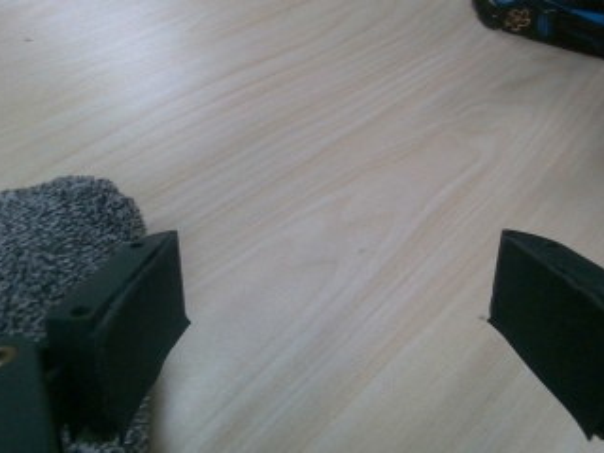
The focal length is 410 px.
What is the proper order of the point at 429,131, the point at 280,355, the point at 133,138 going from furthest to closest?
the point at 429,131 > the point at 133,138 > the point at 280,355

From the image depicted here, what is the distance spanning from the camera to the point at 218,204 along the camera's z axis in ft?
0.666

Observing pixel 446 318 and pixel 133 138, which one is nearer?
pixel 446 318

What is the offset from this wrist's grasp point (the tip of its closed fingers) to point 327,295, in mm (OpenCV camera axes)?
(3, 23, 71)

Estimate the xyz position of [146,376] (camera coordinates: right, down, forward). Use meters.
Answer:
(-0.030, 0.029, 0.078)

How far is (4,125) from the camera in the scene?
213mm

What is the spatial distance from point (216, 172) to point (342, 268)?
0.082 metres

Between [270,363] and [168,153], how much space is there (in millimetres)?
121

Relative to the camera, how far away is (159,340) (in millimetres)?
84

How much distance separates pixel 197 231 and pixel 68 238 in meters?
0.064

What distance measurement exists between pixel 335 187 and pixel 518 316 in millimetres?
136

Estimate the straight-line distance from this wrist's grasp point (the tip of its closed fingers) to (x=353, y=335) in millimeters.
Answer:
75

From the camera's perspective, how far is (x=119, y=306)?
0.226ft

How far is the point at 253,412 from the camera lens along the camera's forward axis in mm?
156

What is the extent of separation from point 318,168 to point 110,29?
0.554 ft

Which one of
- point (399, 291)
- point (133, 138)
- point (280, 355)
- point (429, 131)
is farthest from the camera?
point (429, 131)

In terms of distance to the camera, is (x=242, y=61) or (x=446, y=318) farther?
(x=242, y=61)

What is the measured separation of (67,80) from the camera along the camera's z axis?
0.770 feet

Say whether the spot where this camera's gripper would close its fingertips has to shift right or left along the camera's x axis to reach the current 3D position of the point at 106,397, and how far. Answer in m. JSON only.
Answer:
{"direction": "left", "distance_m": 0.040}

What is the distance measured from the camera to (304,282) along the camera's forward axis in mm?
186

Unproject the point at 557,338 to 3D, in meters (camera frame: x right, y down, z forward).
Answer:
(0.049, 0.022, 0.078)

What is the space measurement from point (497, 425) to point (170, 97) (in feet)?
0.757

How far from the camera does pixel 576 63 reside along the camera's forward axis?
0.978ft

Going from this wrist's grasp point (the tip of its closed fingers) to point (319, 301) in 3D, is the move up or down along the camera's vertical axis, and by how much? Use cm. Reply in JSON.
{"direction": "down", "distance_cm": 2.6}

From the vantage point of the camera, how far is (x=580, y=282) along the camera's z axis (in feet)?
0.241

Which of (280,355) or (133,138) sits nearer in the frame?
(280,355)

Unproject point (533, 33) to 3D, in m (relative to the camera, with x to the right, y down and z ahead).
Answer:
(0.171, -0.143, 0.303)
